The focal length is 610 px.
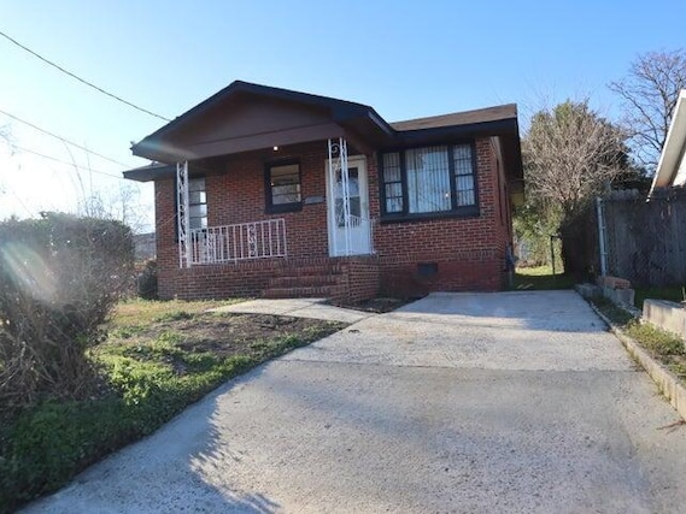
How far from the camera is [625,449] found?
11.9ft

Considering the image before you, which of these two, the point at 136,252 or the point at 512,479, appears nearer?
the point at 512,479

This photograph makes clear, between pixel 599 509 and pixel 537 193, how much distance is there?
26.5 m

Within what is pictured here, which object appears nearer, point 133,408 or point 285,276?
point 133,408

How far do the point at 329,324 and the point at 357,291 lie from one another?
346 centimetres

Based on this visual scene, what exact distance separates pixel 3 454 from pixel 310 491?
192cm

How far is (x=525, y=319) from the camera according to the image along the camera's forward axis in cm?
827

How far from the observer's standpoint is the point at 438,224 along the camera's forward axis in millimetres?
12795

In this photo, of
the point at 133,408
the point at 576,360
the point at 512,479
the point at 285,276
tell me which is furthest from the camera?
the point at 285,276

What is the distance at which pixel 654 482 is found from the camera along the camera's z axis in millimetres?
3235

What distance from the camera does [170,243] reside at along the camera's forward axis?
49.7 ft

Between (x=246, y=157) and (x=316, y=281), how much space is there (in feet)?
14.8

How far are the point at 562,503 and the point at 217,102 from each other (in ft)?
35.9

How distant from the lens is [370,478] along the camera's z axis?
3.48m

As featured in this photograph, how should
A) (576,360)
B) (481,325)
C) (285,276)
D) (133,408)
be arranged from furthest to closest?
(285,276) > (481,325) > (576,360) > (133,408)

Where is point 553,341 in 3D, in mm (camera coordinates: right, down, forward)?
(2301, 920, 6600)

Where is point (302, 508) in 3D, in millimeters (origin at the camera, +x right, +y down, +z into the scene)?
(-217, 1334, 3222)

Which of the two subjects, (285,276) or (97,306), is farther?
(285,276)

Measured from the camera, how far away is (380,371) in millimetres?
5523

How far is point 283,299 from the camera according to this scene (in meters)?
10.5

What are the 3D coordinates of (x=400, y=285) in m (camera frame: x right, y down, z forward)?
(1.24, 0.62, 12.99)

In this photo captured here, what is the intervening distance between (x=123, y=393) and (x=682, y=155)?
66.0 feet

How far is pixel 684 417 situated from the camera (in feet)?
12.9
